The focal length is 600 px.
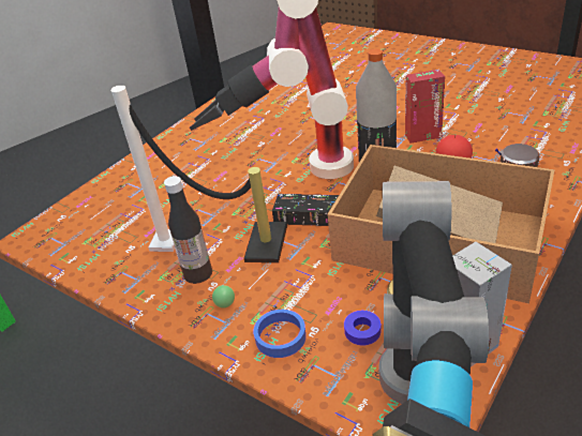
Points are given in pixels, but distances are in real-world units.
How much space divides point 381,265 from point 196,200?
1.639 feet

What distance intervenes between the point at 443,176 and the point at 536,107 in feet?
1.663

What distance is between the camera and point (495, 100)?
5.438ft

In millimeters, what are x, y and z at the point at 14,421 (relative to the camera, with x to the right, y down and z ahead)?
(-960, 707, 2083)

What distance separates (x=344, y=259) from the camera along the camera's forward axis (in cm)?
119.5

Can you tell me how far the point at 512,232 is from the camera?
47.83 inches

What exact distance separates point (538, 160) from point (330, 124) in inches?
19.11

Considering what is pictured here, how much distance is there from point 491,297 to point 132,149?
70.6 centimetres

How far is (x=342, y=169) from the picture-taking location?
1424 millimetres

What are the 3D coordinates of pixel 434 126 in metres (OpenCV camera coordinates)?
(0.364, -0.231, 1.510)

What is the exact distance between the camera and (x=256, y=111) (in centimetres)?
175.2

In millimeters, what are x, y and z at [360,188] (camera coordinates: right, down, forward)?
(151, -65, 1288)

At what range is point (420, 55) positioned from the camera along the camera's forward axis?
6.371 ft

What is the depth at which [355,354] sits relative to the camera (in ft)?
3.351

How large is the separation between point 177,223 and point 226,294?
16.1 cm

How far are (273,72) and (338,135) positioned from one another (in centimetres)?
22.5

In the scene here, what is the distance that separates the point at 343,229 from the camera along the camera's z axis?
1146 mm

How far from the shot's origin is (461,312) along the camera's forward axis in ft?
2.345
